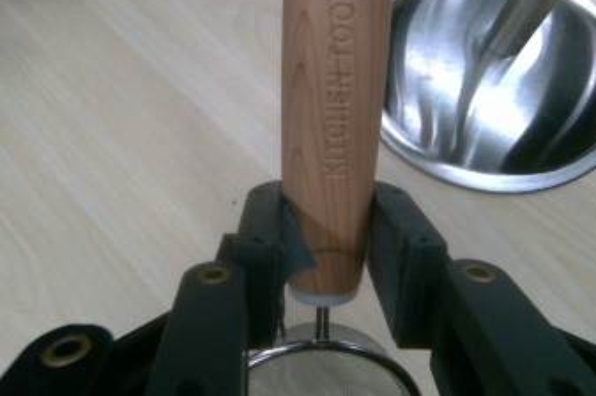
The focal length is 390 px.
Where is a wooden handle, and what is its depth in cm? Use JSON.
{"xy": [338, 6], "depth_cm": 7.8}
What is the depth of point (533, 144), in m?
0.192
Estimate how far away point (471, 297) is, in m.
0.064
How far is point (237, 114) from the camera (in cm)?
21.3
